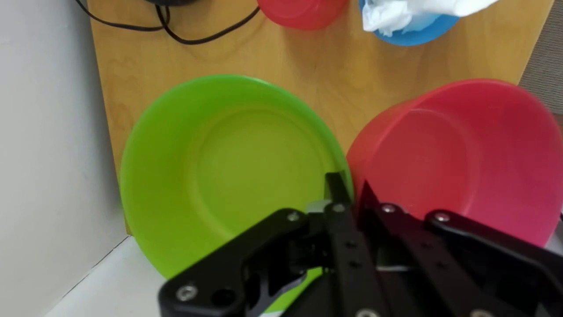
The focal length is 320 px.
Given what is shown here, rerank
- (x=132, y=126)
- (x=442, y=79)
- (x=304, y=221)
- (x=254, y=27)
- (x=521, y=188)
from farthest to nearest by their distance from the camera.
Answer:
(x=132, y=126), (x=254, y=27), (x=442, y=79), (x=521, y=188), (x=304, y=221)

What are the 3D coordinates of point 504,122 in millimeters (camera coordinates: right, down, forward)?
(120, -20, 176)

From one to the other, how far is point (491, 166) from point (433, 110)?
51mm

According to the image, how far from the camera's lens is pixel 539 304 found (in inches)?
3.62

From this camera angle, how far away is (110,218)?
0.576 meters

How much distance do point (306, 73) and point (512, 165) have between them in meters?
0.221

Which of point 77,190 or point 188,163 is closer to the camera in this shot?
point 188,163

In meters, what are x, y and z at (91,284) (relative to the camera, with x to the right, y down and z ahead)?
(-0.330, 0.215, 0.556)

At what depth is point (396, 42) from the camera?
0.242m

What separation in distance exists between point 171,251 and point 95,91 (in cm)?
36.9

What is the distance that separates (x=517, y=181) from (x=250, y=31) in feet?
0.924

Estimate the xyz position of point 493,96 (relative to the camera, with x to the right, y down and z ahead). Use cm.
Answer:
(10.5, -3.1, 16.1)

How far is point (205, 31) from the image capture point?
1.198 feet

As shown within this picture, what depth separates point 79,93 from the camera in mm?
445

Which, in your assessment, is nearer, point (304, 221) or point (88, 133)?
point (304, 221)

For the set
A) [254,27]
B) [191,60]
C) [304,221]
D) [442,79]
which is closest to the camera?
[304,221]

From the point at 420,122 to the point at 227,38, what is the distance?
0.249m

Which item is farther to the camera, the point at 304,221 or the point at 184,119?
the point at 184,119

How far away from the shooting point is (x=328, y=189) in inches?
5.84

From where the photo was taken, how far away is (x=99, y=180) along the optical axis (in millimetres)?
524

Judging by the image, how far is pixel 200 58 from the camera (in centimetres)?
38.2

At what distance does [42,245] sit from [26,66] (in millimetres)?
254

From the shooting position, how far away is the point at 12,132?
1.246ft
